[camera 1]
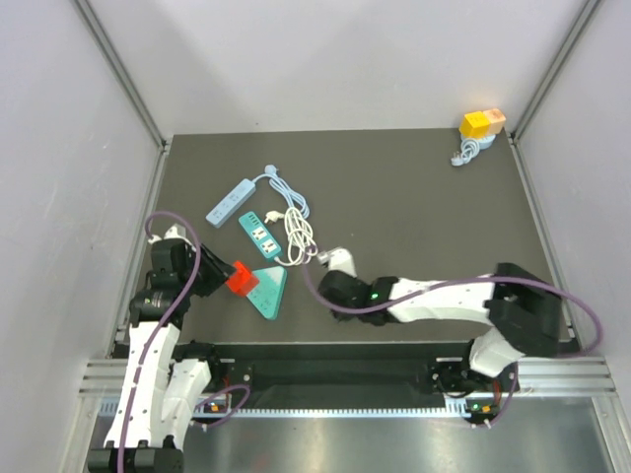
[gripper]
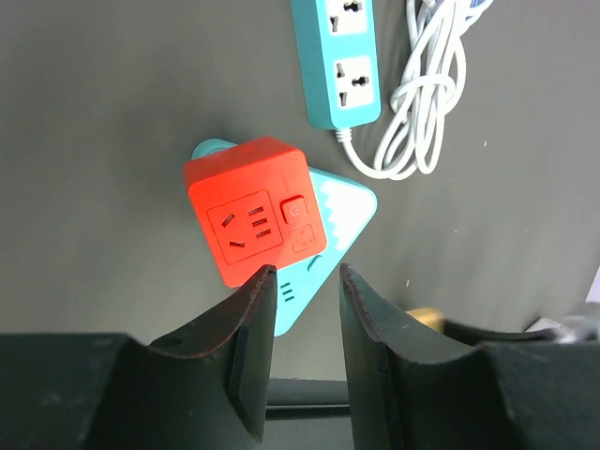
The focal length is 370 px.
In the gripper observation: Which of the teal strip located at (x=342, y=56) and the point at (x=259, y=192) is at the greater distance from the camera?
the teal strip located at (x=342, y=56)
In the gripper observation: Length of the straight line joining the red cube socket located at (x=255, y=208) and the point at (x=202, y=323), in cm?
9.9 centimetres
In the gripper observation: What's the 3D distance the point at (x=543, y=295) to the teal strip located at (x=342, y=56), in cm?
57.1 centimetres
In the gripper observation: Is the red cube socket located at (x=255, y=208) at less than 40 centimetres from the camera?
yes
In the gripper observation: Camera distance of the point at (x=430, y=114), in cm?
32.8 centimetres
